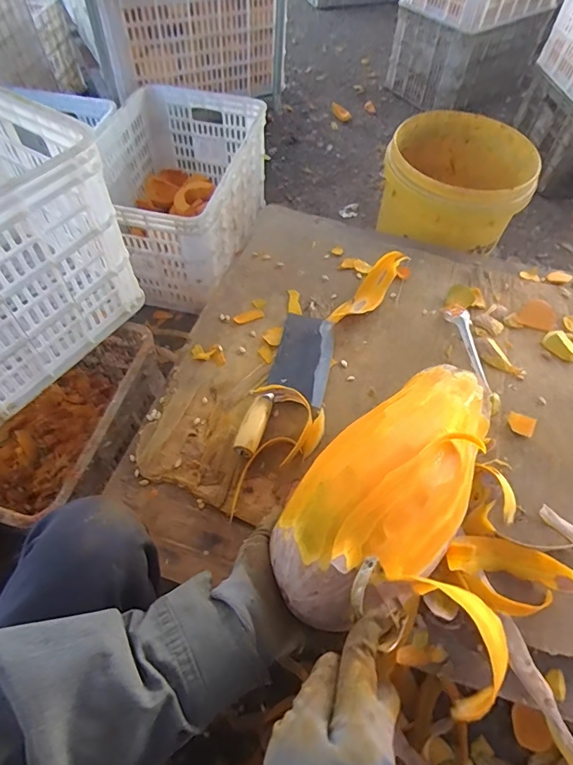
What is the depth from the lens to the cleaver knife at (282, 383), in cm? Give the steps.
Edge pixels: (302, 315), (251, 456)
Actual size parallel to the image plane: about 21.7 cm
Size in pixels = sqrt((302 - 251)^2 + (456 - 315)^2) = 150 px
Focal length: about 440 px
Distance from the camera = focal length * actual size / size in pixels = 440 * 21.7 / 150 = 63.7 cm
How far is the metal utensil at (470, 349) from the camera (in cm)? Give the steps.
Edge pixels: (448, 311), (491, 393)
Actual size parallel to the image plane: about 14.5 cm
Size in pixels = sqrt((491 - 448)^2 + (393 - 311)^2) = 93 px
Distance from the camera = focal length * actual size / size in pixels = 440 * 14.5 / 93 = 68.6 cm
